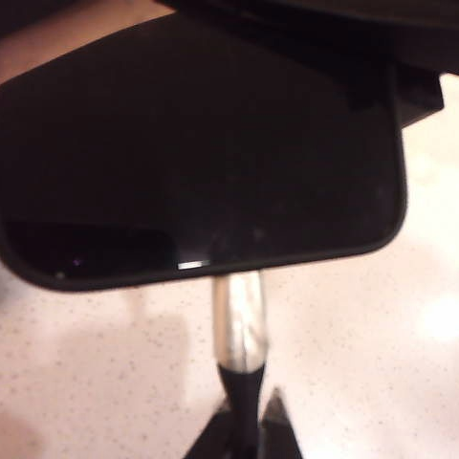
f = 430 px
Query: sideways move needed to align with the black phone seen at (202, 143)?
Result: Left 7 millimeters.
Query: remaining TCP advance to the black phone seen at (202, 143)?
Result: 10 millimeters.
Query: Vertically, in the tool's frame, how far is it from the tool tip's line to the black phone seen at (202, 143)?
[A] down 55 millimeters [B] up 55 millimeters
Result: B
